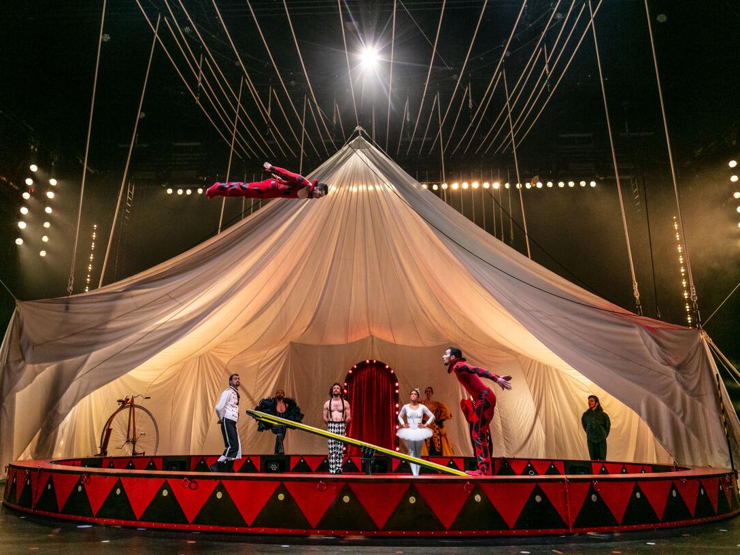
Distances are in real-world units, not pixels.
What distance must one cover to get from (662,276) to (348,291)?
19.2 feet

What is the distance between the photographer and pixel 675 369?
510cm

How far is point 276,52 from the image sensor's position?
297 inches

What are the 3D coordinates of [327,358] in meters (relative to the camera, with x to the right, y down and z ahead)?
(-0.80, 1.52, 10.41)

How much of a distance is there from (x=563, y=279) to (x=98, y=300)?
4.42 metres

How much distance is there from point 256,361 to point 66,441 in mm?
3301

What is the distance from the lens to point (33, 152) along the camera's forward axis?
9.08m

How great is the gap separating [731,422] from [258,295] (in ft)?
17.9

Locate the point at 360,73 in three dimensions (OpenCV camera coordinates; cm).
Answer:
(-13, -278, 749)

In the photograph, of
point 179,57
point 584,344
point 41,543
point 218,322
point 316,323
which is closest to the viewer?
point 41,543

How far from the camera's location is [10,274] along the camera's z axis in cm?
864

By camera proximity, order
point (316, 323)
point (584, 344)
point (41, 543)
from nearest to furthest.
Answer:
point (41, 543) < point (584, 344) < point (316, 323)

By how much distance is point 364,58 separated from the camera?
7.16 metres

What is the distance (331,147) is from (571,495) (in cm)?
783

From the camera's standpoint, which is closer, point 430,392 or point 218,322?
point 218,322

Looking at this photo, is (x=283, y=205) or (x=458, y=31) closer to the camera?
(x=283, y=205)

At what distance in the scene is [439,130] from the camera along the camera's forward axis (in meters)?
9.37

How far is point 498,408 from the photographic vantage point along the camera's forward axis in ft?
33.2

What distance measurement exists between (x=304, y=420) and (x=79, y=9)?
728cm

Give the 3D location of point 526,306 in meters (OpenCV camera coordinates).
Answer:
(1.48, 0.27, 5.21)

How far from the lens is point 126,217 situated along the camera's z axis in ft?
35.8

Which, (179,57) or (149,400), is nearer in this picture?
(179,57)

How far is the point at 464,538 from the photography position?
150 inches
